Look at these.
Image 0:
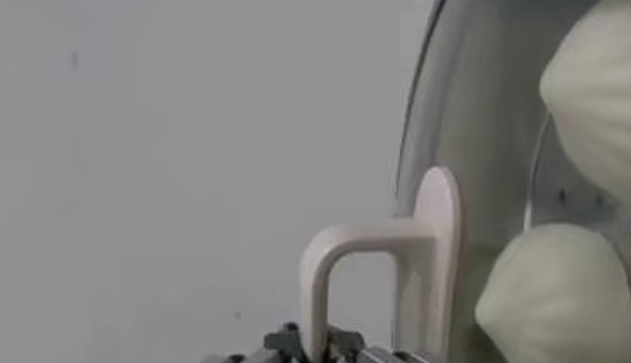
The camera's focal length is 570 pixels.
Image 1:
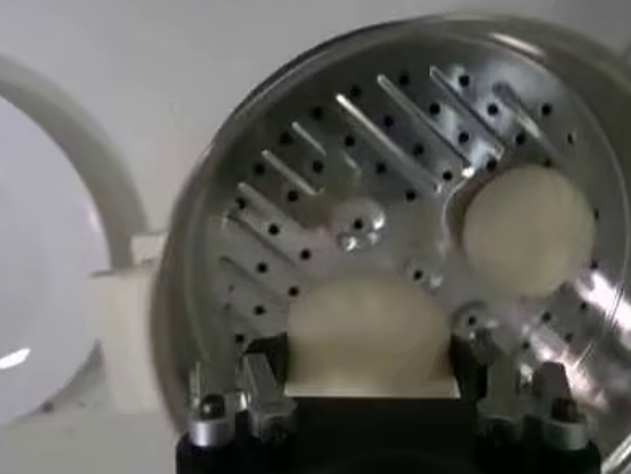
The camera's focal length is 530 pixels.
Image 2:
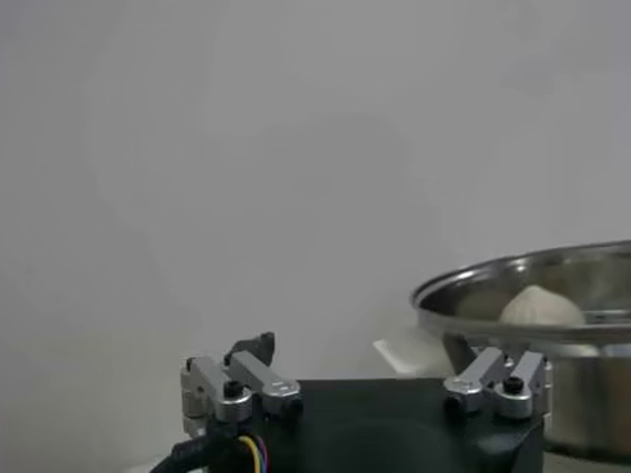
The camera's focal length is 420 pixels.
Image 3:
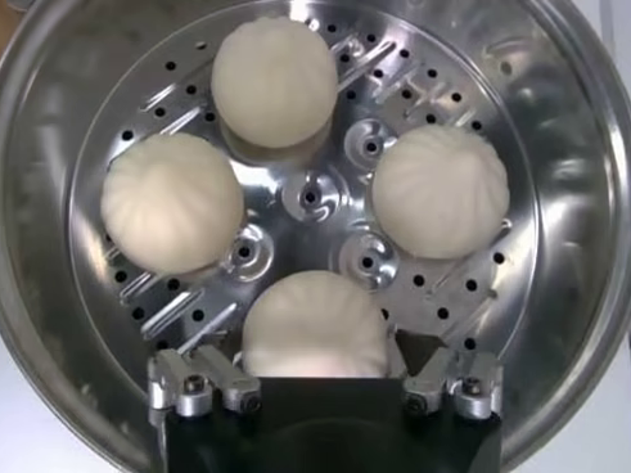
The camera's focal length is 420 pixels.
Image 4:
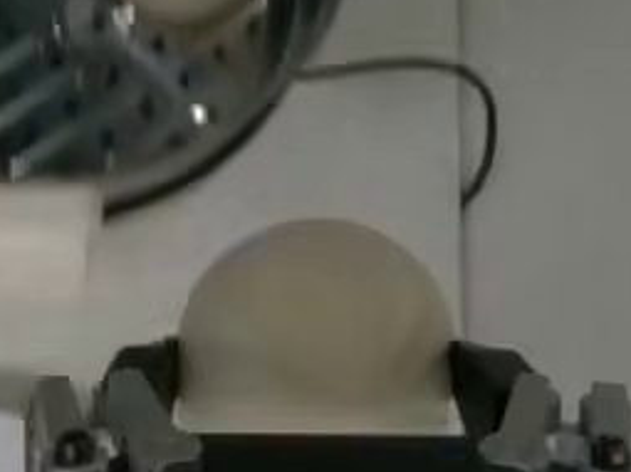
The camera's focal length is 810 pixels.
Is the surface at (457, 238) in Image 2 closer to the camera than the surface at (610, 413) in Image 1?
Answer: no
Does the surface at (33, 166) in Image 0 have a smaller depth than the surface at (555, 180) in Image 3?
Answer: no
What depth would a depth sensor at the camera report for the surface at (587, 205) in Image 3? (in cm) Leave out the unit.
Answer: 20.7
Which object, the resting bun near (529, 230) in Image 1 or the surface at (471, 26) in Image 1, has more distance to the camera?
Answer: resting bun near (529, 230) in Image 1
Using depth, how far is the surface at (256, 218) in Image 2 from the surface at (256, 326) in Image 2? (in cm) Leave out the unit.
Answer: 16.2
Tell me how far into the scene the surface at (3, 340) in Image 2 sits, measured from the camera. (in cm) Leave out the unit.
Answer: 60.6
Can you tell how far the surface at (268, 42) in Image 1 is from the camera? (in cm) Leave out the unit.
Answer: 42.3
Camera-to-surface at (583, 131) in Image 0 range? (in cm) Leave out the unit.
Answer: 19.3
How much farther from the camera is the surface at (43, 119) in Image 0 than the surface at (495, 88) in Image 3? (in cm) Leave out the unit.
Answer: 21.5
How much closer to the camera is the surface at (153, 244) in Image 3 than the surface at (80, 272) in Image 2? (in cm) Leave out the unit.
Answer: 40.5
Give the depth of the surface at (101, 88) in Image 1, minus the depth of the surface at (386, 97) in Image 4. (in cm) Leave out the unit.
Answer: -17.5
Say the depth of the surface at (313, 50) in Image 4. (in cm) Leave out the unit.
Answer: 34.3
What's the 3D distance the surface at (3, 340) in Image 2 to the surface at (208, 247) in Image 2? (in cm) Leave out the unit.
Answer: 30.9
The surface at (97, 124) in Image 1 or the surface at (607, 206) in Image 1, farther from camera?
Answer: surface at (97, 124) in Image 1
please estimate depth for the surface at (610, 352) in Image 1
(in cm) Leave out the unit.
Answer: 34.2
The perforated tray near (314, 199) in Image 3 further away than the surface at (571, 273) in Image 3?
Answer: yes
